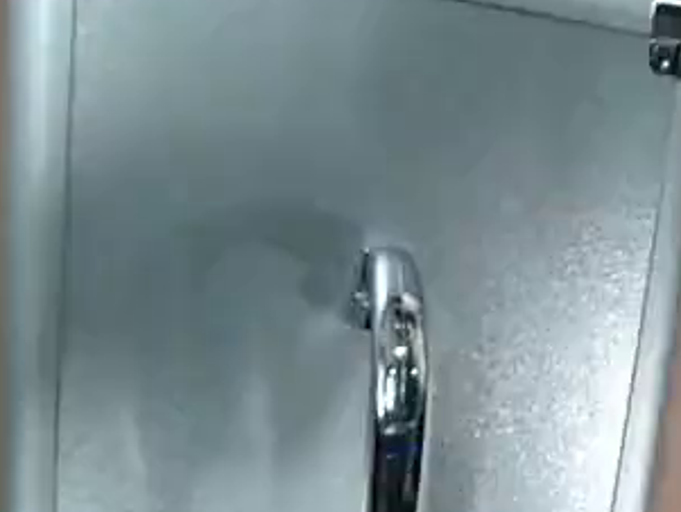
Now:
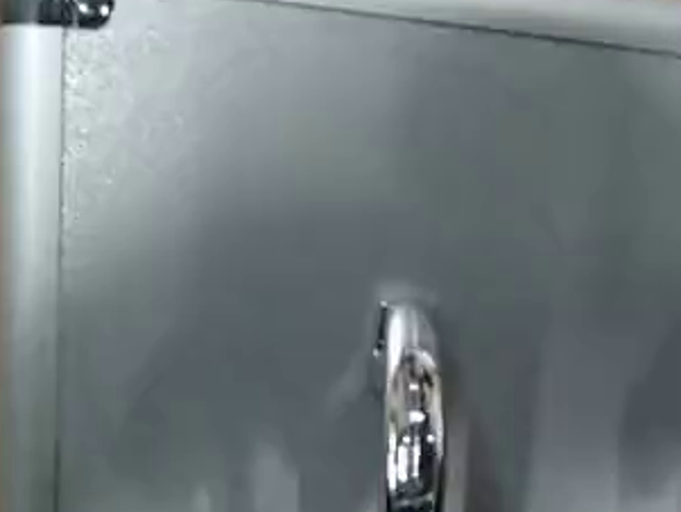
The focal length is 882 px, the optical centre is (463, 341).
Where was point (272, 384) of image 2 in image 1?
[259, 318]
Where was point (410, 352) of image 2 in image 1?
[396, 294]
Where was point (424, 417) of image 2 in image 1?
[407, 352]
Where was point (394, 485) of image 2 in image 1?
[382, 414]
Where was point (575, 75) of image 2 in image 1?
[545, 46]
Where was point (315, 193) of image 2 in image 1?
[304, 144]
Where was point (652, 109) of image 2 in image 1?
[612, 81]
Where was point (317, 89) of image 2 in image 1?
[309, 48]
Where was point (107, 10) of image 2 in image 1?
out of view
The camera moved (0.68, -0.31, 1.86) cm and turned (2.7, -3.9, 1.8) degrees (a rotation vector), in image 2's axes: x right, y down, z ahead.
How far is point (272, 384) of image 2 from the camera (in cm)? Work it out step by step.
In image 1: (259, 318)
Lens distortion: small
With the camera's turn undone = (259, 318) rotated by (-2.7, 3.9, -1.8) degrees = (321, 365)
Parallax in x = 321 - 272 = 49 px
Pixels from centre = 321 - 463 = -142 px
Depth = (focal length * move right - pixels from centre * move ahead) / parallax = (882 * 0.68 - (-142) * 1.86) / 49 = (599.76 - (-264.12)) / 49 = 863.88 / 49 = 17.6 cm
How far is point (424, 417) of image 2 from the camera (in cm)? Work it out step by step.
In image 1: (407, 352)
Lens distortion: small
With the camera's turn undone = (407, 352) rotated by (-2.7, 3.9, -1.8) degrees = (468, 394)
Parallax in x = 468 - 424 = 44 px
Pixels from centre = 468 - 463 = 5 px
Depth = (focal length * move right - pixels from centre * move ahead) / parallax = (882 * 0.68 - 5 * 1.86) / 44 = (599.76 - 9.3) / 44 = 590.46 / 44 = 13.4 cm
